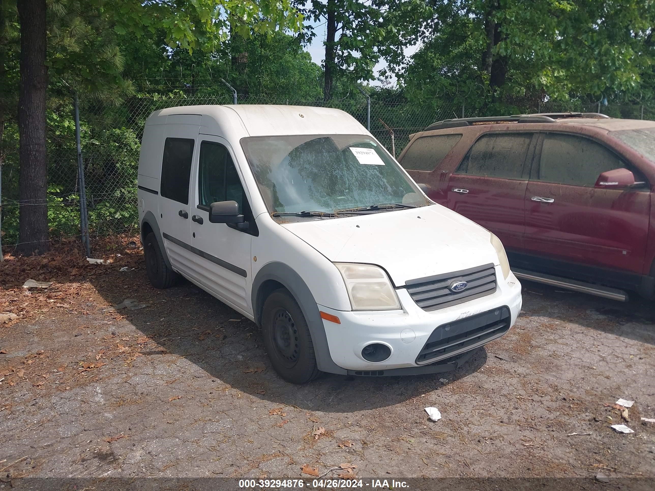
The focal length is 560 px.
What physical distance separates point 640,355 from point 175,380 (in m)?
3.88

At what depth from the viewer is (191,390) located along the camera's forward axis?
433 centimetres

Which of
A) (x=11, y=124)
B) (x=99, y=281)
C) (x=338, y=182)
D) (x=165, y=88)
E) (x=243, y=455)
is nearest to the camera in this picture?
(x=243, y=455)

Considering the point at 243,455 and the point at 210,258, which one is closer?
the point at 243,455

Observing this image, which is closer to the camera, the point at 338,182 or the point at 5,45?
the point at 338,182

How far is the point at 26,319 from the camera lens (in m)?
6.11

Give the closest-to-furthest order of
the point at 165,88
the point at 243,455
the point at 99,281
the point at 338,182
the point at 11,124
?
the point at 243,455 < the point at 338,182 < the point at 99,281 < the point at 11,124 < the point at 165,88

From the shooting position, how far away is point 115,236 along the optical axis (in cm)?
995

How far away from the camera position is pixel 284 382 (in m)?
4.38

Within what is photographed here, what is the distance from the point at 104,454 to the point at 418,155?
5464 mm

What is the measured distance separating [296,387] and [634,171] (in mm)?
3795

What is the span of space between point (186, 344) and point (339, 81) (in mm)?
10321

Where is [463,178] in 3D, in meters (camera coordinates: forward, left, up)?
(6.82, -1.66, 0.81)

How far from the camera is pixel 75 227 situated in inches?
386

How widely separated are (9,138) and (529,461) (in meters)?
9.29

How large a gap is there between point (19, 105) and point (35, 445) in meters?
6.13

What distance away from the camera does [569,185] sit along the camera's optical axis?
229 inches

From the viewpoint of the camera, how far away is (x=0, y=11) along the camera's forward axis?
8.20 meters

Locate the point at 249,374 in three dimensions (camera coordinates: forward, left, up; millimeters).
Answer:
(4566, 636, -1057)

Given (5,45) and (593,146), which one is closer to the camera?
(593,146)

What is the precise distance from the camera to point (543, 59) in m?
12.6

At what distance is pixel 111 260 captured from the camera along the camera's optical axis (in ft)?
28.2

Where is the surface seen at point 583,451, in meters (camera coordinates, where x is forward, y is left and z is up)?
(3.39, -1.55, -1.25)
